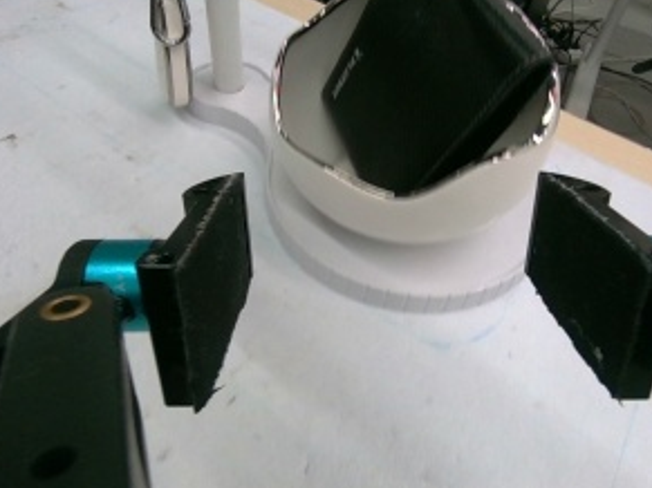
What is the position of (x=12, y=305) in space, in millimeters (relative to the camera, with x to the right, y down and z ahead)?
(-142, 28, 228)

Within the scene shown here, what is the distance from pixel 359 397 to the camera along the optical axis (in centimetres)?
21.4

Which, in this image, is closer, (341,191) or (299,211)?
(341,191)

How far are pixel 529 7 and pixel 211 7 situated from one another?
1.514 metres

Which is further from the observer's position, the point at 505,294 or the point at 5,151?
the point at 5,151

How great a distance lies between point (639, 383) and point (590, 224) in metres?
0.029

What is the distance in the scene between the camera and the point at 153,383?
0.687ft

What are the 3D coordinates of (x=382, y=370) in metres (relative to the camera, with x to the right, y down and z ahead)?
(0.026, 0.058, 0.223)

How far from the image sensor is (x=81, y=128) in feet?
1.022

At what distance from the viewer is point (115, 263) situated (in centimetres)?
8.6

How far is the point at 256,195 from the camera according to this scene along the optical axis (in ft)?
0.929

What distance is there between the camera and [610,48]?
5.984ft

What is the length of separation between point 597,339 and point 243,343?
0.166m

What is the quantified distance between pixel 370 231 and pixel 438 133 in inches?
2.05

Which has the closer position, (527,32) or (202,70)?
(527,32)

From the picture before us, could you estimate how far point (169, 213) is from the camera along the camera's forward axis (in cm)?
26.9

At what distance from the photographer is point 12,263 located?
9.58 inches
